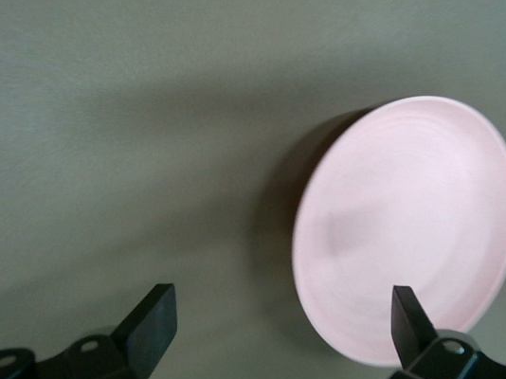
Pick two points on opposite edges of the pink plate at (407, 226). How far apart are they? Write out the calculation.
Real span ≈ 19.9 cm
Edges: (356, 361), (455, 102)
Apparent span = √((455 - 356)² + (361 - 102)²) = 277 px
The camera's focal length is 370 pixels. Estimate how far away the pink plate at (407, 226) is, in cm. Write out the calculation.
Distance from the camera = focal length · real span / apparent span = 370 · 19.9 / 277 = 26.6 cm
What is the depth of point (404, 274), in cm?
29.9
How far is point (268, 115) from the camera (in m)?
0.240
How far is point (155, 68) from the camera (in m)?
0.210
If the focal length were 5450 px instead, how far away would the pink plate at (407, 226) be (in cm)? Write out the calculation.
Distance from the camera = focal length · real span / apparent span = 5450 · 19.9 / 277 = 391.5 cm
